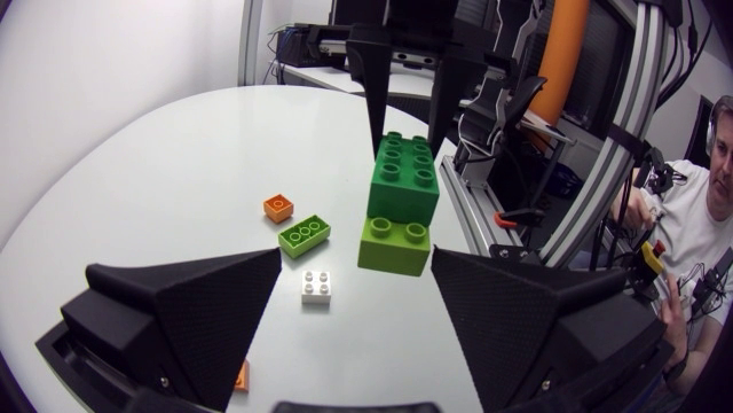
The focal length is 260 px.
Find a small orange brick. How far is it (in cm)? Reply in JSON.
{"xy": [278, 207], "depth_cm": 35.2}
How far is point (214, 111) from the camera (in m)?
0.660
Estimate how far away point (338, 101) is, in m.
0.867
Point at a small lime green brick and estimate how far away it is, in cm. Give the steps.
Position in the image: (395, 242)
Edges: (361, 241), (428, 251)
Size in pixels = sqrt((428 - 361)^2 + (251 - 241)^2) = 68 px
Physical size ≈ 2.9 cm
Distance = focal length * physical size / size in pixels = 260 * 2.9 / 68 = 11.1 cm
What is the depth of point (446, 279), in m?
0.093
